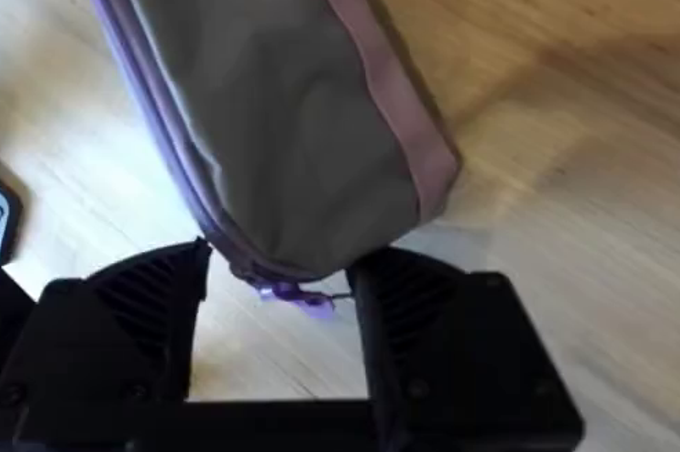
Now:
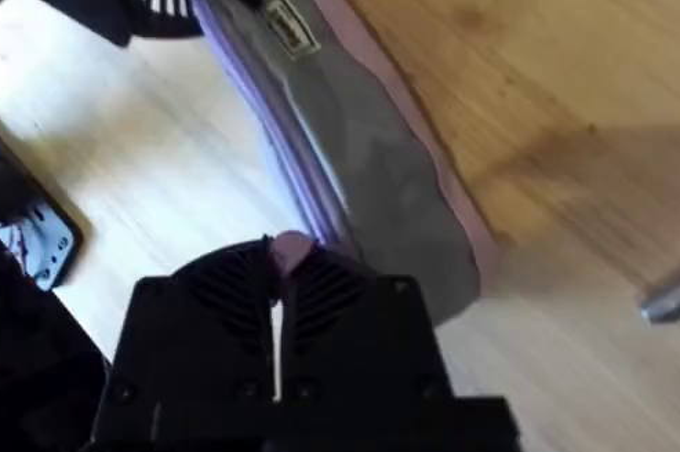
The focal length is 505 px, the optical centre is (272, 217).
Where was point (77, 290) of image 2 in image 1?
[26, 263]
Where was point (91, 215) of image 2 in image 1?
[25, 177]
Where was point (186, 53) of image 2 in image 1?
out of view
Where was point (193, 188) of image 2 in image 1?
[124, 124]
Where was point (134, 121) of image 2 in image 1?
[49, 57]
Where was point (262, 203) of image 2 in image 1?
hidden
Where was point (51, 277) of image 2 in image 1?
out of view
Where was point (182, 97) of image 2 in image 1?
[94, 15]
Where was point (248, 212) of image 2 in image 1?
hidden
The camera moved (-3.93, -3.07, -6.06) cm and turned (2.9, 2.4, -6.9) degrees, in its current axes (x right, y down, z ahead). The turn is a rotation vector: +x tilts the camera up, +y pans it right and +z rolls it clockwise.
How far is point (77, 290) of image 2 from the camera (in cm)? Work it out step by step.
In image 1: (26, 263)
Lens distortion: small
With the camera's turn undone = (26, 263) rotated by (-2.9, -2.4, 6.9) degrees = (-7, 258)
Disparity in x = -7 - 77 = -84 px
Pixels from centre = -7 - 272 = -279 px
Depth = (focal length · move right - pixels from centre · move ahead) / disparity = (505 · (-3.93) - (-279) · (-6.06)) / (-84) = (-1984.65 - 1690.74) / (-84) = -3675.39 / (-84) = 43.8 cm
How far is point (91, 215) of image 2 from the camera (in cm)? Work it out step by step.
In image 1: (25, 177)
Lens distortion: small
With the camera's turn undone = (25, 177) rotated by (-2.9, -2.4, 6.9) degrees = (5, 171)
Disparity in x = 5 - 91 = -86 px
Pixels from centre = 5 - 272 = -267 px
Depth = (focal length · move right - pixels from centre · move ahead) / disparity = (505 · (-3.93) - (-267) · (-6.06)) / (-86) = (-1984.65 - 1618.02) / (-86) = -3602.67 / (-86) = 41.9 cm
